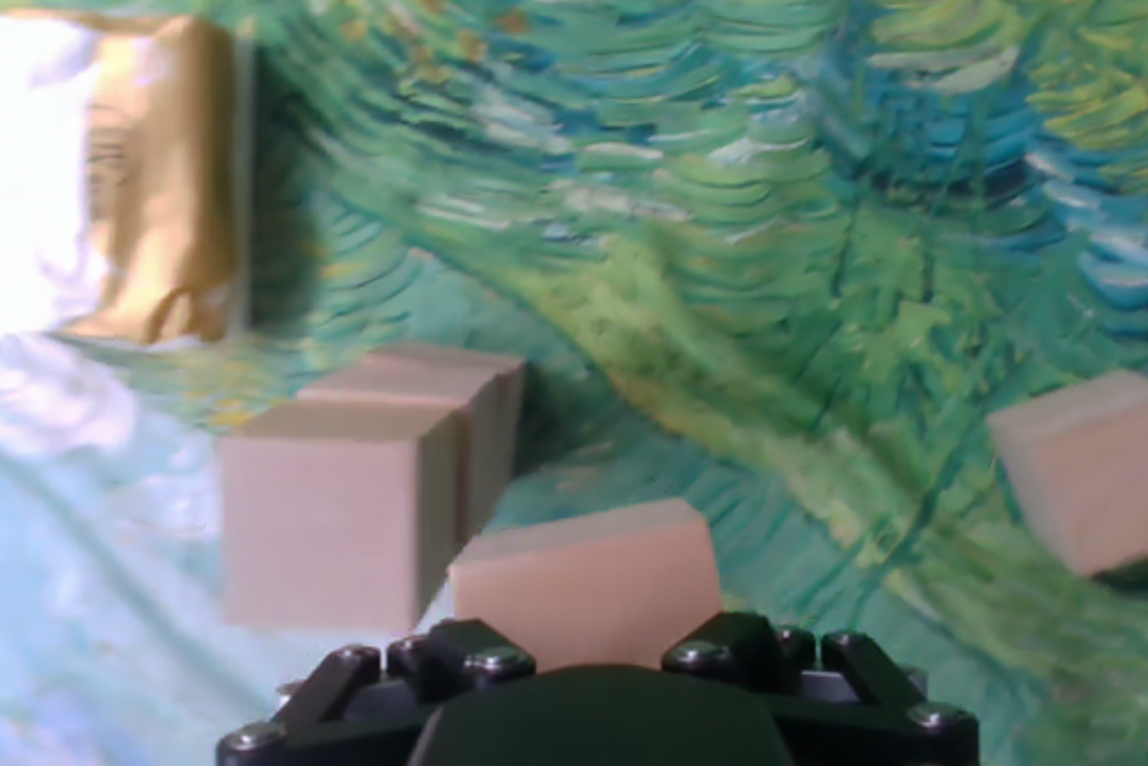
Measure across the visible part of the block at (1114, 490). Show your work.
Actual size ≈ 7.4 cm
Opposite edges: (1077, 385), (1139, 558)
Size in the image = √((1139 - 1077)² + (558 - 385)²) = 184 px
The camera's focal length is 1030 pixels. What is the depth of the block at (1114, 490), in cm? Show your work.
Distance from the camera = focal length · actual size / size in the image = 1030 · 7.4 / 184 = 41.4 cm
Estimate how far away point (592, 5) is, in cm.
45.0
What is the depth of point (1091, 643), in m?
0.466
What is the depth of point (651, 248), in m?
0.459
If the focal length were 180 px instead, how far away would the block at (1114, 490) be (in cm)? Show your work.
Distance from the camera = focal length · actual size / size in the image = 180 · 7.4 / 184 = 7.2 cm
